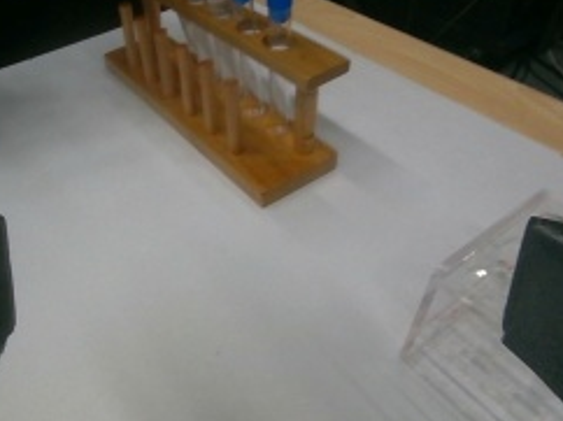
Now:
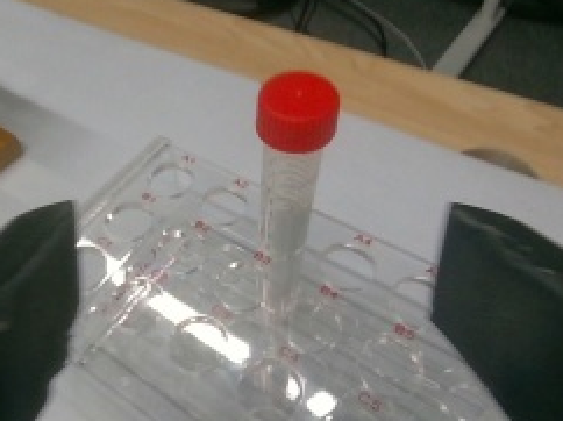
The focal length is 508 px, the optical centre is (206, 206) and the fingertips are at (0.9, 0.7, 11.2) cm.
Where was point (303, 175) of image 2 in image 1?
out of view
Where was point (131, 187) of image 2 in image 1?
[513, 228]
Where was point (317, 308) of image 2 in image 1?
out of view
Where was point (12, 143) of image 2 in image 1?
[333, 157]
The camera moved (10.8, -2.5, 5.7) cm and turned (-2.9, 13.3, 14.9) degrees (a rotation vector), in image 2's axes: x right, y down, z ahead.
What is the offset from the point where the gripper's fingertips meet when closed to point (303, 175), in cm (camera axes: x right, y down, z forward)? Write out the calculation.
Match in image 1: out of view, so can't triangulate
Estimated depth: about 13.9 cm
Right of the camera = (x - centre x) * depth / focal length = (303 - 206) * 13.9 / 508 = 2.7 cm
Down from the camera = (y - centre y) * depth / focal length = (175 - 206) * 13.9 / 508 = -0.8 cm
From the fingertips = (right, down, depth) - fingertips = (2.7, -0.8, 13.9) - (0.9, 0.7, 11.2) = (1.8, -1.5, 2.7) cm
Between the fingers? no
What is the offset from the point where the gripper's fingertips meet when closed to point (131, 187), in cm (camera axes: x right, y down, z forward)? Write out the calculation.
Match in image 1: (513, 228)
Lens distortion: small
Without the rotation = (513, 228) rotated by (2.9, -13.3, -14.9) degrees = (364, 144)
Parallax in x = 364 - 131 = 233 px
Pixels from centre = 364 - 206 = 158 px
Depth = (focal length * move right - pixels from centre * move ahead) / parallax = (508 * 10.8 - 158 * 5.7) / 233 = (5486.4 - 900.6) / 233 = 4585.8 / 233 = 19.7 cm
Right of the camera = (x - centre x) * depth / focal length = (131 - 206) * 19.7 / 508 = -2.9 cm
Down from the camera = (y - centre y) * depth / focal length = (187 - 206) * 19.7 / 508 = -0.7 cm
From the fingertips = (right, down, depth) - fingertips = (-2.9, -0.7, 19.7) - (0.9, 0.7, 11.2) = (-3.8, -1.4, 8.5) cm
Between the fingers? no
